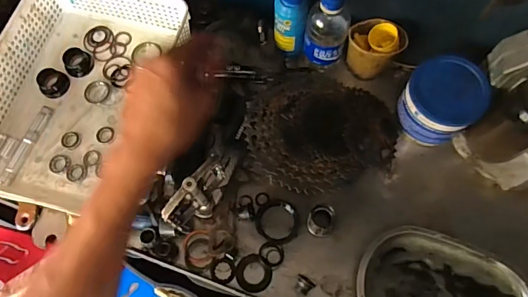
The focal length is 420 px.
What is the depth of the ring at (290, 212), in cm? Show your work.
Edges: (276, 198), (276, 244)
Real span ≈ 6.4 cm
Span in the image = 244 - 198 = 46 px
Distance from the camera = focal length * real span / span in the image = 420 * 6.4 / 46 = 58.4 cm
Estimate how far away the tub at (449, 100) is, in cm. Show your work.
Edges: (397, 99), (490, 99)
Real span ≈ 13.2 cm
Span in the image = 490 - 397 = 93 px
Distance from the camera = focal length * real span / span in the image = 420 * 13.2 / 93 = 59.6 cm
